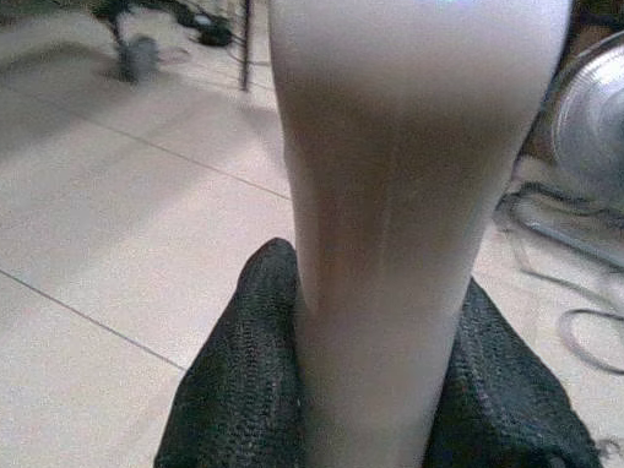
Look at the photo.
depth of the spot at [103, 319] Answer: About 823 mm.
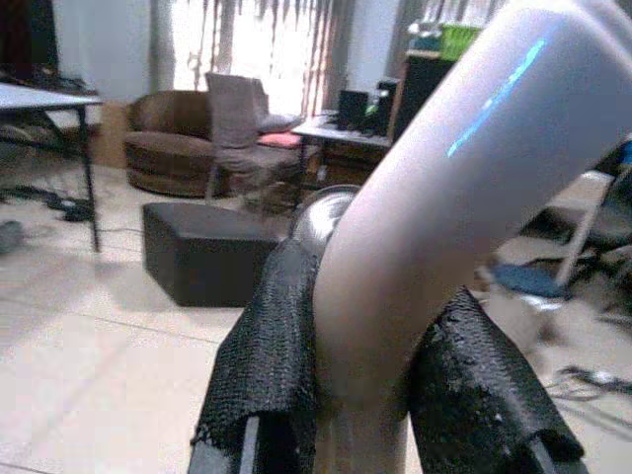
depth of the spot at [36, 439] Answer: About 867 mm.
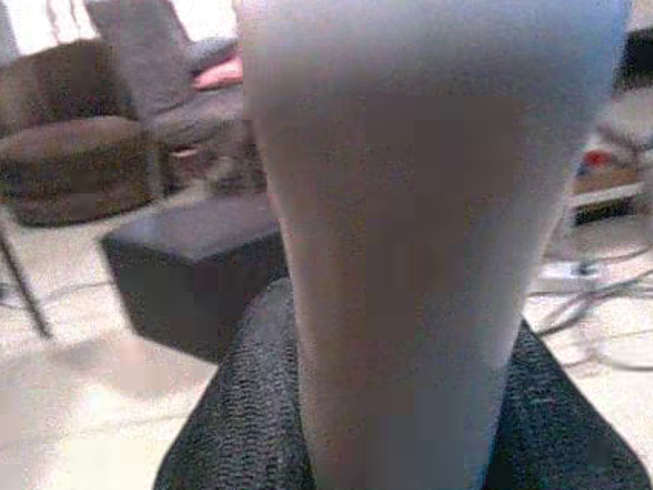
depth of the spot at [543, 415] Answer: About 63 mm.
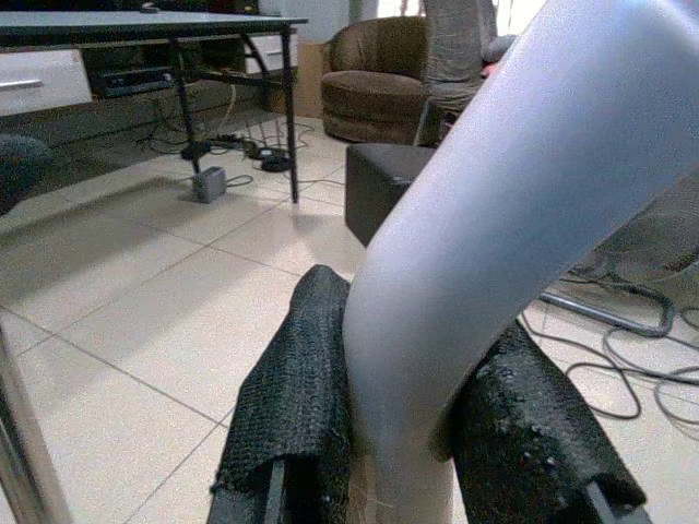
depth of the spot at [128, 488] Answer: About 699 mm.
